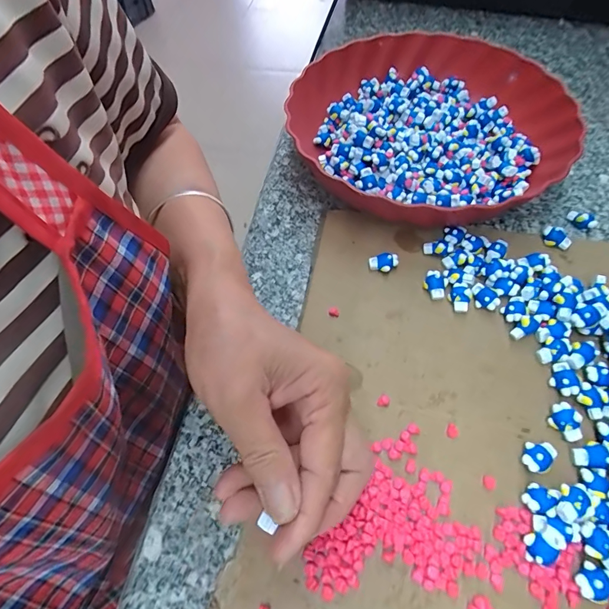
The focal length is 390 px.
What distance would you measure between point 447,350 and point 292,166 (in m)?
0.224

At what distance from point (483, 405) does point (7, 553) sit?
0.247 meters

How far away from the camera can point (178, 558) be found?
21.6cm

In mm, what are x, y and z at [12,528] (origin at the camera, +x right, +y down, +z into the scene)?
(-94, 73, 126)

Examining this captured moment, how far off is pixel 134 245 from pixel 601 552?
28.2 cm

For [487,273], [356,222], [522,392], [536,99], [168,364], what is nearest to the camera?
[168,364]

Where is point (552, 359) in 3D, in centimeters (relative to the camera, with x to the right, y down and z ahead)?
(16.5, 3.7, 25.8)

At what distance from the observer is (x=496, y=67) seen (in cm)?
39.1

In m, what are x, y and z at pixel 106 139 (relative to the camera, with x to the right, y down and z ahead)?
(-0.104, -0.087, 0.204)

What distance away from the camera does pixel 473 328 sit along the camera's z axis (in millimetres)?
281

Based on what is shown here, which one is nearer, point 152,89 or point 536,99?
point 152,89

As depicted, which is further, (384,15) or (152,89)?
(384,15)

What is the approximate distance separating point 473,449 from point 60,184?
25.7cm

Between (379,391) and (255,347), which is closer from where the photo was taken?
(255,347)

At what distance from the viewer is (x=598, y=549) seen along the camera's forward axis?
0.646 ft

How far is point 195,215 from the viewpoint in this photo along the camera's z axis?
0.258 m

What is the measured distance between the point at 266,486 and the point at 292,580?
0.077 meters

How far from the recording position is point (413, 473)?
23.0 centimetres

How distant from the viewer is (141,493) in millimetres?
223

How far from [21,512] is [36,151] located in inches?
5.06

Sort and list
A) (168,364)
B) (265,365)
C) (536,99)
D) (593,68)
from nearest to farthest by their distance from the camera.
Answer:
(265,365), (168,364), (536,99), (593,68)

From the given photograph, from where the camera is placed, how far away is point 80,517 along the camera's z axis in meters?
0.156

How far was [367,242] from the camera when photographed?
1.046 feet
